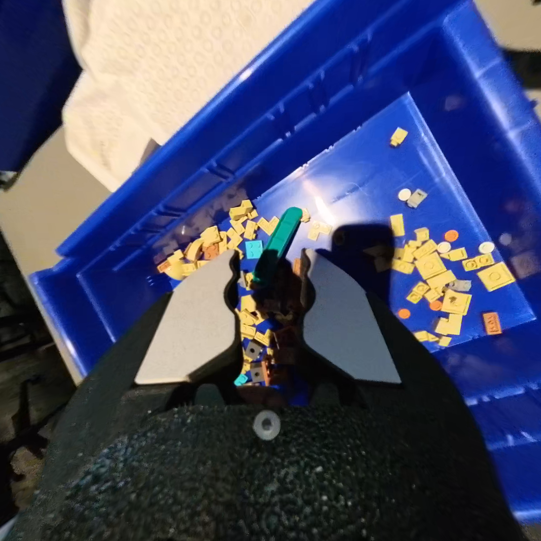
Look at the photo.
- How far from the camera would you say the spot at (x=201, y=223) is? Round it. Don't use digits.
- twenty centimetres
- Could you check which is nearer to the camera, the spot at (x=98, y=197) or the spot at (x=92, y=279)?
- the spot at (x=92, y=279)
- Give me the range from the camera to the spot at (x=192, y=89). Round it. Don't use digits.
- sixteen centimetres
